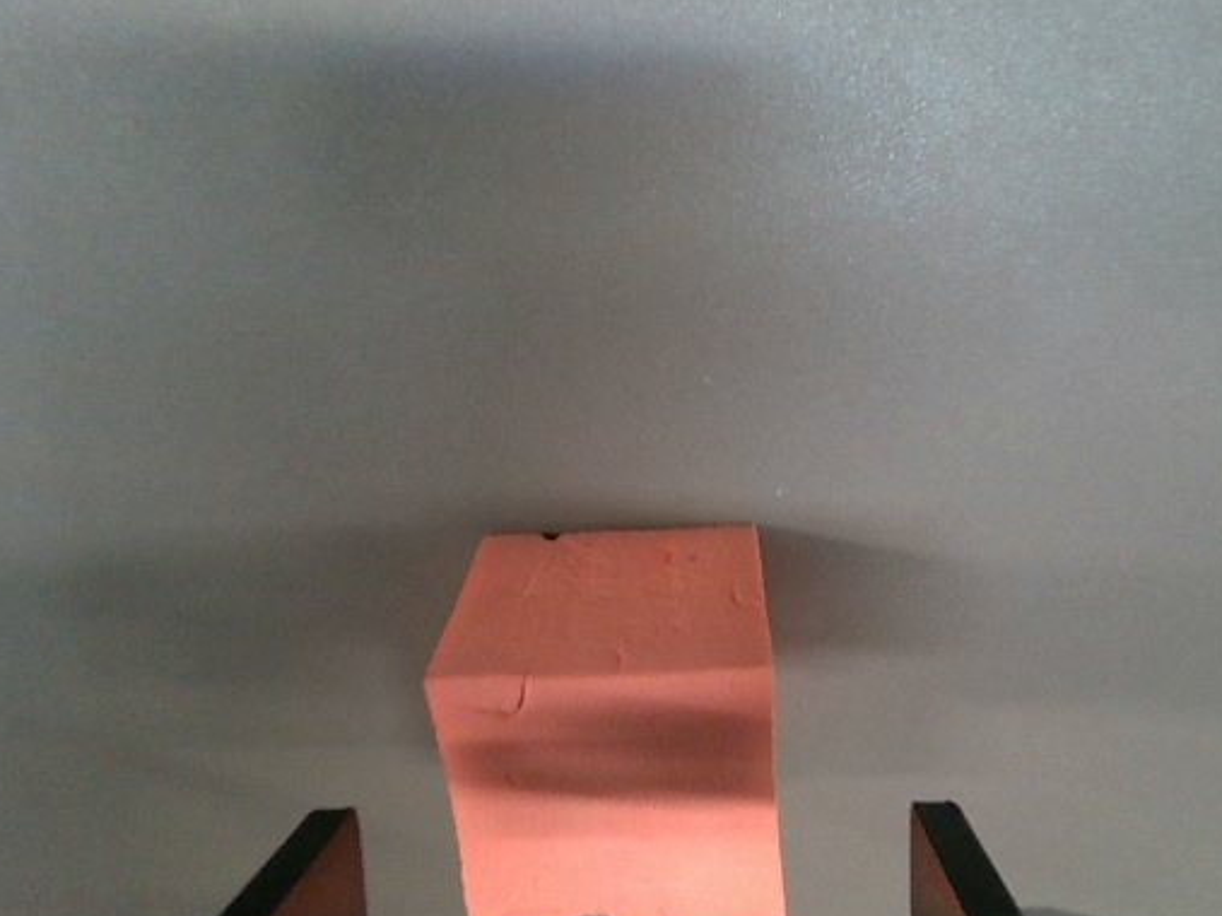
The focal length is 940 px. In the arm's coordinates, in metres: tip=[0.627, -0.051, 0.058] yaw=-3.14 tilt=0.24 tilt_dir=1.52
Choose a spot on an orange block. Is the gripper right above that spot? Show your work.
Orange block: at (611, 726)
Where the gripper would land: (641, 801)
Gap right in the image ≈ -0.005 m
Gap up in the image ≈ 0.016 m
Image right, in the arm's axes = (cos(yaw), sin(yaw)) = (cos(-3.14), sin(-3.14)) = (-1.000, -0.002)
Image up, in the arm's axes = (-sin(yaw), cos(yaw)) = (0.002, -1.000)
Move = gap right · image right + gap up · image up = -0.005 · (-1.000, -0.002) + 0.016 · (0.002, -1.000) = (0.005, -0.016) m
New position = tip + move = (0.627, -0.051) + (0.005, -0.016) = (0.632, -0.067) m
Length of the move = √(0.005² + (-0.016)²) = 0.017 m
Lined up (within 0.02 m)? 0.017 < 0.02, so yes
